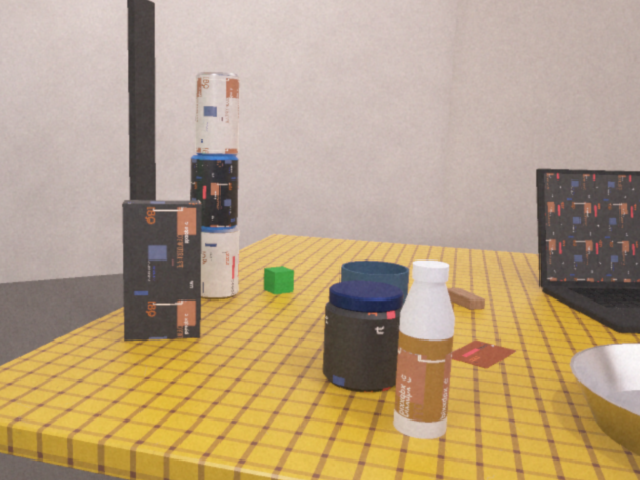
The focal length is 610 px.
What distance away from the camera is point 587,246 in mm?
1085

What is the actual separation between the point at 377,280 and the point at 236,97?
37.2 centimetres

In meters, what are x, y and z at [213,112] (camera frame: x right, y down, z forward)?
(-0.156, -0.187, 0.879)

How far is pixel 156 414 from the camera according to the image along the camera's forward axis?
1.780ft

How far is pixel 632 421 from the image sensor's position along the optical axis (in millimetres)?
503

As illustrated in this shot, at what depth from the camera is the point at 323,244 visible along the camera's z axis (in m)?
1.447

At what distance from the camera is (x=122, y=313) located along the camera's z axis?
0.837 meters

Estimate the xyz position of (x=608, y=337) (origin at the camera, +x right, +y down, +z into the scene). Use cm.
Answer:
(38.5, 13.1, 83.5)

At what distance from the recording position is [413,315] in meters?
0.517

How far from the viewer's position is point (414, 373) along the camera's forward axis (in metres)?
0.521

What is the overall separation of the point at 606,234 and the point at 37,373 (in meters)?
0.939

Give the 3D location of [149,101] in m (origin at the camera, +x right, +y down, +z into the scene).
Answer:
(-0.757, -0.616, 2.640)

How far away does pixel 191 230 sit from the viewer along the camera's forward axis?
2.378ft

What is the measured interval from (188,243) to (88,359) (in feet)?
0.572

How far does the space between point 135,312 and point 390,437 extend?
355 mm

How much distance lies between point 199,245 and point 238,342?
0.129 m

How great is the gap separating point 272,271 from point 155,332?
27.6 centimetres

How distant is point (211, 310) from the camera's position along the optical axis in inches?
34.36
